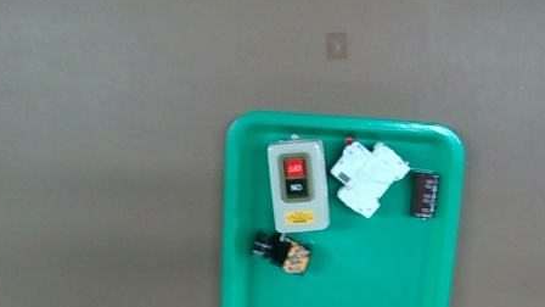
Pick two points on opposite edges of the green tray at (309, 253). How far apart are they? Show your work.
True span ≈ 26.5 cm
Edge pixels: (223, 248), (452, 263)
Apparent span = √((452 − 223)² + (263 − 248)²) = 229 px
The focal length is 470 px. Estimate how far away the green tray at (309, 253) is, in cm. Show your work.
Depth = focal length × true span ÷ apparent span = 470 × 26.5 ÷ 229 = 54.4 cm
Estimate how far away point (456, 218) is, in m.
0.540
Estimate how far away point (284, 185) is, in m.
0.503
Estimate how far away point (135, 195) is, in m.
0.558
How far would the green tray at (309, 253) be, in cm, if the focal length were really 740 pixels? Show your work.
Depth = focal length × true span ÷ apparent span = 740 × 26.5 ÷ 229 = 85.6 cm
